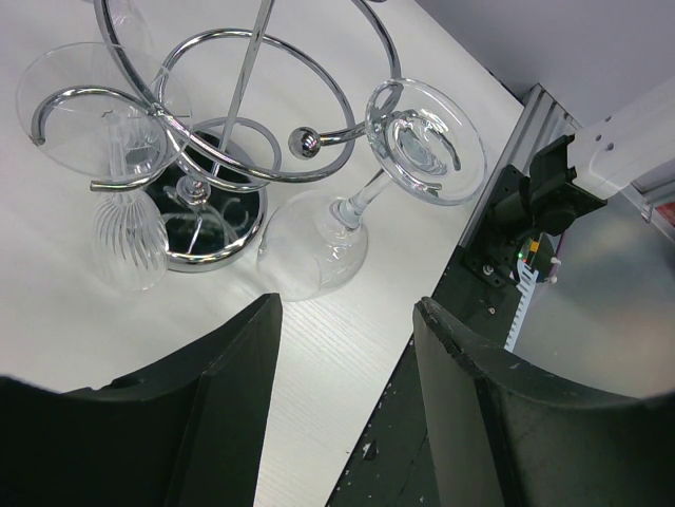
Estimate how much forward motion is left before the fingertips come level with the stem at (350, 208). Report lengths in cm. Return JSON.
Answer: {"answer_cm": 10.8}
